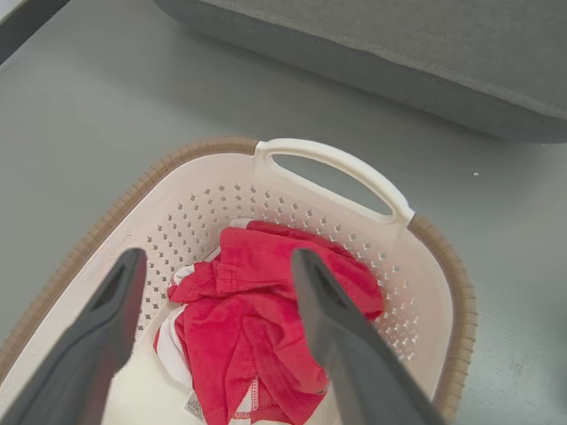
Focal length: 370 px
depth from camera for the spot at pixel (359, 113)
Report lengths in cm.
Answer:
52.3 cm.
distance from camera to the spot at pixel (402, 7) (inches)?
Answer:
13.3 in.
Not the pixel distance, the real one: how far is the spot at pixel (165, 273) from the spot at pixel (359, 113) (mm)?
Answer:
341 mm.
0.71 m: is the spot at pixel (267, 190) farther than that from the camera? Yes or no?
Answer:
No.
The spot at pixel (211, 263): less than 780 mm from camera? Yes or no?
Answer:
Yes.
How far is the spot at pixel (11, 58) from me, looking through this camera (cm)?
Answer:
55.1 cm.
